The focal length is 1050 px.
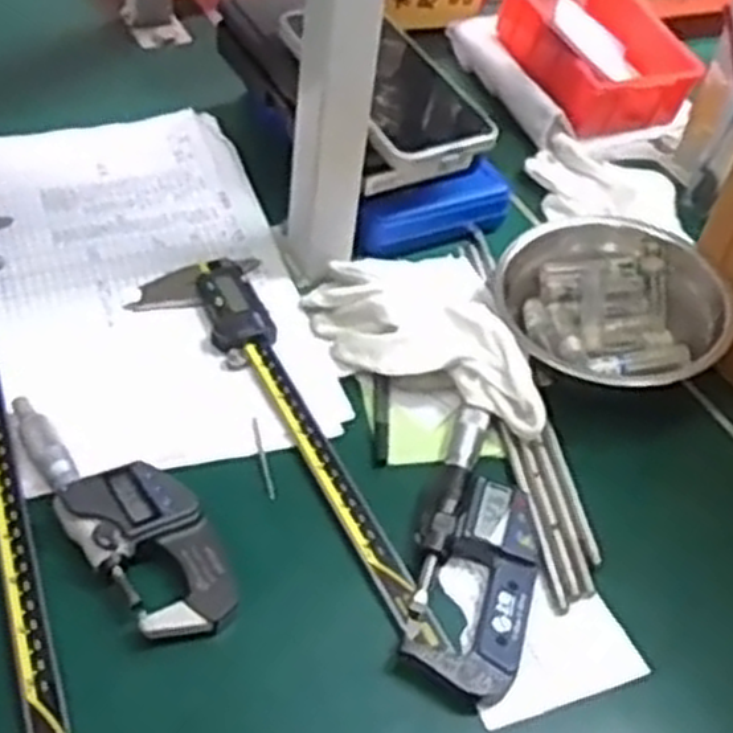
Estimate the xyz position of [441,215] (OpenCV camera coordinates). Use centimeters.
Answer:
(4.6, -9.4, 65.4)

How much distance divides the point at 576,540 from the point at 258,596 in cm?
15.6

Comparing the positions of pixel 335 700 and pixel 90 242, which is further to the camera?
pixel 90 242

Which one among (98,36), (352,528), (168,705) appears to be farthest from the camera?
(98,36)

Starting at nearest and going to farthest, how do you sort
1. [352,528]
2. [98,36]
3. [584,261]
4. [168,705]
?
[168,705]
[352,528]
[584,261]
[98,36]

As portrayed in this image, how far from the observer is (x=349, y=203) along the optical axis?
1.962 ft

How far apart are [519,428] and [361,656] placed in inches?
5.98

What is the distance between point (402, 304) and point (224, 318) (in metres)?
0.10

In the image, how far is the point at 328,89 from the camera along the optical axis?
0.54 metres

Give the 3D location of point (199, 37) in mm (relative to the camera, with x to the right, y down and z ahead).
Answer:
(-129, -254, 806)

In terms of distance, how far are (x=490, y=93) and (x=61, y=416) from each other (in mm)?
455

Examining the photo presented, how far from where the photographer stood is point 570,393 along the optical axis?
58.8 cm

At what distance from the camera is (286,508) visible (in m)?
0.51

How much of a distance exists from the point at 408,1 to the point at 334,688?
570mm

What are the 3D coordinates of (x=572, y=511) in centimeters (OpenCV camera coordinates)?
(10.2, 7.2, 52.3)

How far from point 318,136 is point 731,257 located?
233 mm

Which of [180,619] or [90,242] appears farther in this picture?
[90,242]

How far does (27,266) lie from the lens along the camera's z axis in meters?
0.60

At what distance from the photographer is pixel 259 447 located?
0.54m

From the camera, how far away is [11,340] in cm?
55.4

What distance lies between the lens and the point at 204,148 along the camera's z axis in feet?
2.29

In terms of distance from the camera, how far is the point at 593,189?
0.72m

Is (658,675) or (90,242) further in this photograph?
(90,242)
